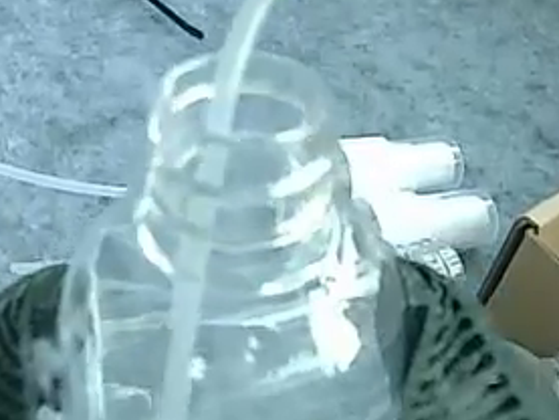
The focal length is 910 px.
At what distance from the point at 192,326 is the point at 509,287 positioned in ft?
0.497

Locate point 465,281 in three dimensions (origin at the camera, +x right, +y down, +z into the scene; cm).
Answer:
(5.3, 2.0, 26.8)

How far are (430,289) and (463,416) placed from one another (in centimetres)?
2.2

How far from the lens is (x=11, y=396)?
0.102 m

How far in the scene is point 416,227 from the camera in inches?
10.08

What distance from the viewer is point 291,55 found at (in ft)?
1.058

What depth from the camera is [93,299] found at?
114mm

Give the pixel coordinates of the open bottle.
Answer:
(222, 227)

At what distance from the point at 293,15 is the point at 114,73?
0.076 meters

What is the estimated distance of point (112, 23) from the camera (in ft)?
1.046

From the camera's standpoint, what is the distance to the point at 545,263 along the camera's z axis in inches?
9.14

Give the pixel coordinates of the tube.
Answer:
(253,3)

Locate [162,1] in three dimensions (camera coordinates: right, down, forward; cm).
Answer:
(-4.4, -7.8, 33.2)

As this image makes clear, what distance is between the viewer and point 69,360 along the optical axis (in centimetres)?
11.2

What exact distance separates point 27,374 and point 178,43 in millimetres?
225

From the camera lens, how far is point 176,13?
32.8cm
